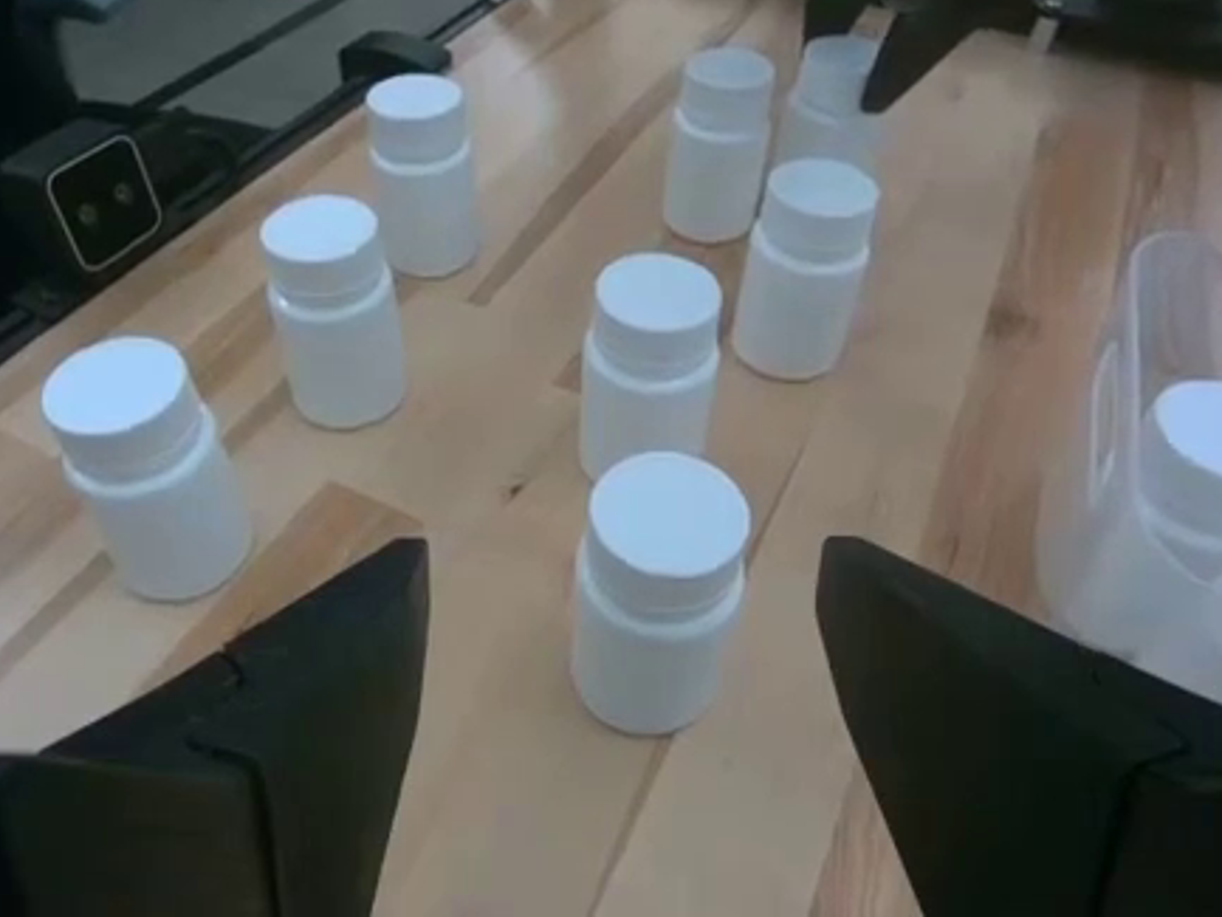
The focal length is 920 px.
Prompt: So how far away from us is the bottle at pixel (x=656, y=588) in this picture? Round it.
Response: 20 cm

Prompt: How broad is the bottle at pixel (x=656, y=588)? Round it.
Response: 4 cm

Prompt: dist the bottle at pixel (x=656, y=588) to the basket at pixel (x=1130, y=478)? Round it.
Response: 12 cm

